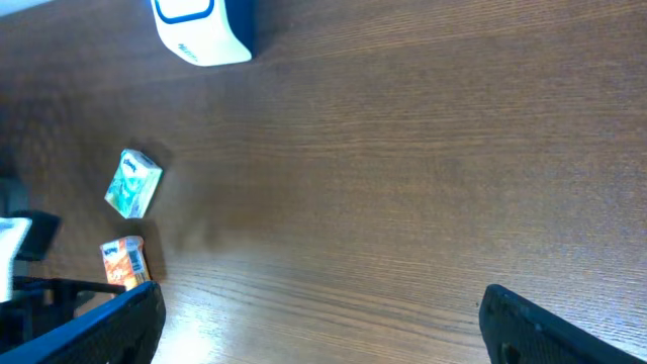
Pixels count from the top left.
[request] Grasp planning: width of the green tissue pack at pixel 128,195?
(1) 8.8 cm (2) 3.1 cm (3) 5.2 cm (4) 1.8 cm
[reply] (3) 5.2 cm
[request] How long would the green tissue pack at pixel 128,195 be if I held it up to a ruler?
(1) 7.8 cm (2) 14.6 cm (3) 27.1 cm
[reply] (1) 7.8 cm
